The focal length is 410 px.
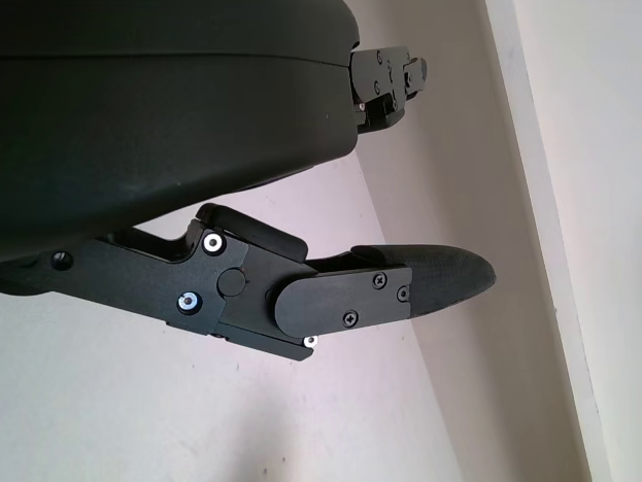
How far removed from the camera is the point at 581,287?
0.46 m

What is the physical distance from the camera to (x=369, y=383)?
373 millimetres

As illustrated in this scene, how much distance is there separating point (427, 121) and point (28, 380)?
0.42 metres

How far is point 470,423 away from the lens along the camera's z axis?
1.791 feet

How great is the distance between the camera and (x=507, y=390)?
519 millimetres

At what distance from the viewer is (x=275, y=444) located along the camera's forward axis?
24.9cm

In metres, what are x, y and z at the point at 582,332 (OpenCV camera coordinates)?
(0.312, 0.109, 0.477)

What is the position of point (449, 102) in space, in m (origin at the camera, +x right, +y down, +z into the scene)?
(0.138, -0.149, 0.431)

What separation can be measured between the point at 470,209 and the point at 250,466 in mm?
354

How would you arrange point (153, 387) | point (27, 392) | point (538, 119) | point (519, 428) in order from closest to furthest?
point (27, 392) < point (153, 387) < point (538, 119) < point (519, 428)

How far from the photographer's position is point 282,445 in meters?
0.26

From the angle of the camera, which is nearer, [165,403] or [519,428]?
[165,403]

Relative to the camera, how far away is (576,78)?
396 mm

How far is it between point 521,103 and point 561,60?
0.06 m

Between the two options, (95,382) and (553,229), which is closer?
(95,382)

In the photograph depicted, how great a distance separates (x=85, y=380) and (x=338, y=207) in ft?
0.96

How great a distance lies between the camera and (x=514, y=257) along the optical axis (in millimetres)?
456

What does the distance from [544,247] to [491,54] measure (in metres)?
0.21

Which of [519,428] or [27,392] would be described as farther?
[519,428]

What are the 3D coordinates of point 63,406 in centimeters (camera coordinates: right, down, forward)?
(-9.8, 6.3, 15.3)

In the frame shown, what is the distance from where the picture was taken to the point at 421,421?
1.482ft

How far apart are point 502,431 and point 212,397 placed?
0.48 meters

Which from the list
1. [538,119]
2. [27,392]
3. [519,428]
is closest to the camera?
[27,392]
